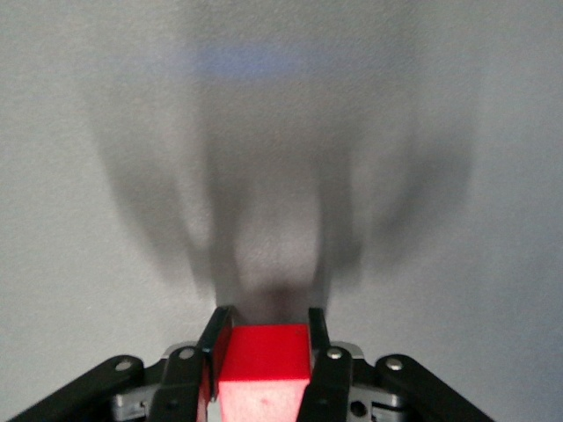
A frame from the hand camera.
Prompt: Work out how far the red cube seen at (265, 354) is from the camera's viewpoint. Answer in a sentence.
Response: Along the camera's viewing axis, the red cube seen at (265, 354) is 13.4cm out.

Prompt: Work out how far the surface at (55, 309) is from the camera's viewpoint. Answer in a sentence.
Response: Along the camera's viewing axis, the surface at (55, 309) is 15.1cm out.

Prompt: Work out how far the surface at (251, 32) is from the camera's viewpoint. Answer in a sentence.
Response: Along the camera's viewing axis, the surface at (251, 32) is 11.2cm out.

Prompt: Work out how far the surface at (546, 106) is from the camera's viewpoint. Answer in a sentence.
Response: Along the camera's viewing axis, the surface at (546, 106) is 12.8cm out.

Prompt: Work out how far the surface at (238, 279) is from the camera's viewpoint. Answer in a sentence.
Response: Along the camera's viewing axis, the surface at (238, 279) is 15.0cm out.

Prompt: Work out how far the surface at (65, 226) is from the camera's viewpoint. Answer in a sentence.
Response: Along the camera's viewing axis, the surface at (65, 226) is 13.6cm out.

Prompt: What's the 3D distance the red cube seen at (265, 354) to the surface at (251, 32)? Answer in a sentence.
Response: In the real scene, the red cube seen at (265, 354) and the surface at (251, 32) are separated by 11.8cm, point to point.

